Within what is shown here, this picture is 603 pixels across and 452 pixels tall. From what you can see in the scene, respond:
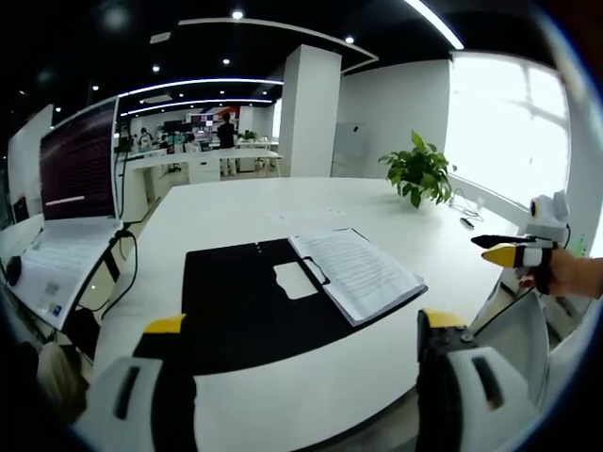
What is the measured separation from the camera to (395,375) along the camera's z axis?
203 mm

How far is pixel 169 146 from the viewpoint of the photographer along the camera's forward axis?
4325 mm

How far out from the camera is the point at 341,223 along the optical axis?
652 millimetres

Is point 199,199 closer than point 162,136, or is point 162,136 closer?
point 199,199

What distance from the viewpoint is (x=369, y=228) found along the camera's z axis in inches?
25.31

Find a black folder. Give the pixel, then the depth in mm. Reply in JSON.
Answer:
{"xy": [245, 300], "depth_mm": 325}

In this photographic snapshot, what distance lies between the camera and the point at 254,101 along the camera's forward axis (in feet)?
18.630

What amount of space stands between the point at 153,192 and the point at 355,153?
3490 millimetres

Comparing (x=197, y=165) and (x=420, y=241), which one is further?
(x=197, y=165)

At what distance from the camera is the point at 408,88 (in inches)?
84.92

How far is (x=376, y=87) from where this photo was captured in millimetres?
2691

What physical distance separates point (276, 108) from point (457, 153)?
5715 millimetres

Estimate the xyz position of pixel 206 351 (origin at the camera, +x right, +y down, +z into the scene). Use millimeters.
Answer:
(-141, 183, 220)

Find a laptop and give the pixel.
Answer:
(70, 207)

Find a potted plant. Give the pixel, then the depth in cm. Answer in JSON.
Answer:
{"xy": [419, 169], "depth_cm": 80.8}

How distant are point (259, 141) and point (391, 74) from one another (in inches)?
148.58

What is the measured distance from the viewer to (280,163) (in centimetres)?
315.8

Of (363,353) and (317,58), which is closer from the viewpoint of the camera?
(363,353)

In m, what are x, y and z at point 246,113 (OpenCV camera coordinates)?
(-1.976, -3.885, 5.853)

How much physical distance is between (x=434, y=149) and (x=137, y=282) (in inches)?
50.37
